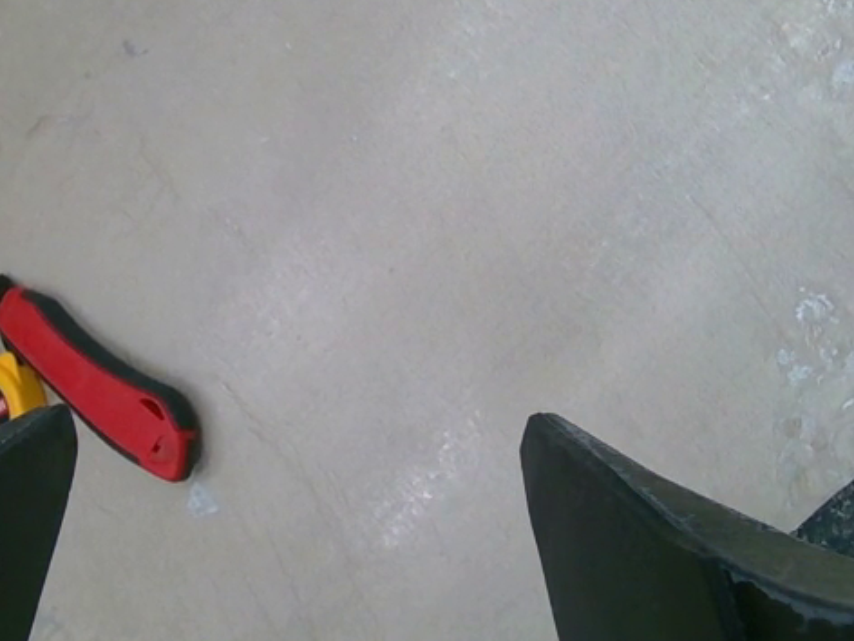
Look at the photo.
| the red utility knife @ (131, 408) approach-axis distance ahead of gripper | 0.13 m |
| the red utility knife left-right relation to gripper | left |
